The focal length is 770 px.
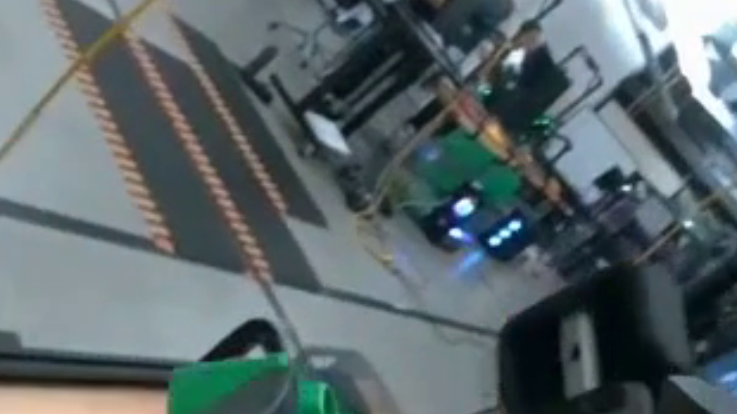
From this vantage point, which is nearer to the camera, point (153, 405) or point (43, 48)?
point (153, 405)

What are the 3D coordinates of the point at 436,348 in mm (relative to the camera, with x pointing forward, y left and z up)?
(4025, -362, -753)

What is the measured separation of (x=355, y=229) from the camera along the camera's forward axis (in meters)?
4.254

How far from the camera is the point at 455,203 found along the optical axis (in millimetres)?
5221

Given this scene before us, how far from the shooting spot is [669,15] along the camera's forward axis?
4827 mm

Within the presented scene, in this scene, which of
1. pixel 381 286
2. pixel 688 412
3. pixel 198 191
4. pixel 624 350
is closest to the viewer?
pixel 688 412

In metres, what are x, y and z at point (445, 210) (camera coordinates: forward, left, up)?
(5.261, -0.532, -0.034)

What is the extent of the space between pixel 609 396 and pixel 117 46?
3418 millimetres

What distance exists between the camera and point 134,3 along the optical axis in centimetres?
378.2

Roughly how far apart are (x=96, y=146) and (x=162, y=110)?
68.5 centimetres

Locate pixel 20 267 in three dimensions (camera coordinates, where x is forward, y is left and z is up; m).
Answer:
(1.906, 0.844, -0.151)

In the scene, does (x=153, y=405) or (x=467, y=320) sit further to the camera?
(x=467, y=320)

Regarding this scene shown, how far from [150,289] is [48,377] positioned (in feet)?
5.913

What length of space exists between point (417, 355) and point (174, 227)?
4.995 ft

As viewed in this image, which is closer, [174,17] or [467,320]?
[174,17]

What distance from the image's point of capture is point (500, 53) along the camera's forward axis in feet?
15.788

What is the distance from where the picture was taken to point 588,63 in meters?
4.992

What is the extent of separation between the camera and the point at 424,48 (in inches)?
172.66

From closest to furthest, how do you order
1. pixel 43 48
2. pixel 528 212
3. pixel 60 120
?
pixel 60 120, pixel 43 48, pixel 528 212

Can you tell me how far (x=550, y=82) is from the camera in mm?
4985

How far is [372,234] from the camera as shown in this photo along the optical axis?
174.71 inches

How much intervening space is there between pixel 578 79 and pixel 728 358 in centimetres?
405.2

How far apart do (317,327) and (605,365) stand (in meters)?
2.843
